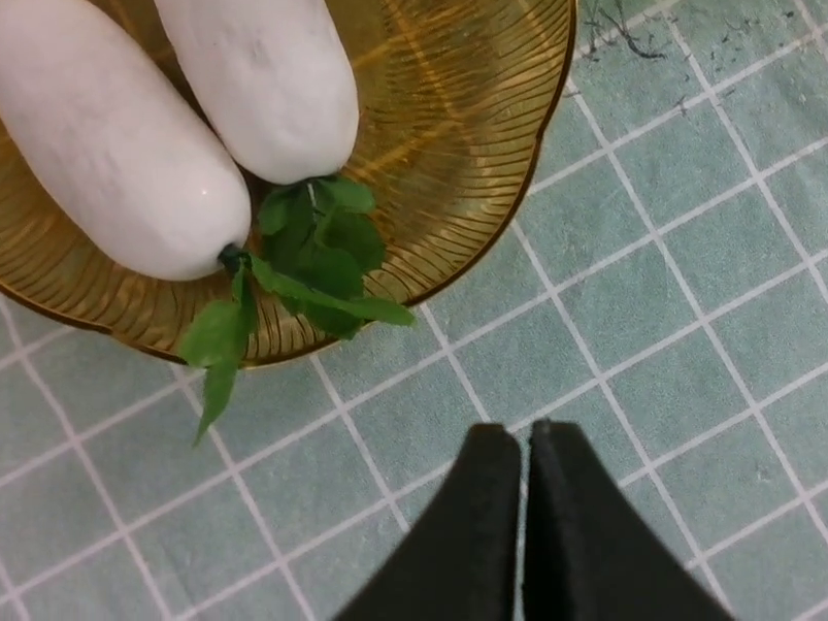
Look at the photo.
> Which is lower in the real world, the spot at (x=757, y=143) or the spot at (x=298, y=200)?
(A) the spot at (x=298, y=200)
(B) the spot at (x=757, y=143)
B
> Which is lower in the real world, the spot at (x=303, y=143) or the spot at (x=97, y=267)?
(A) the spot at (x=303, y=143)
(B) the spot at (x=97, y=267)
B
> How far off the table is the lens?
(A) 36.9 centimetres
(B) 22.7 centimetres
A
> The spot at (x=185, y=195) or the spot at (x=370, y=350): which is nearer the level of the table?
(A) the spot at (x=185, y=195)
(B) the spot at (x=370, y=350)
B
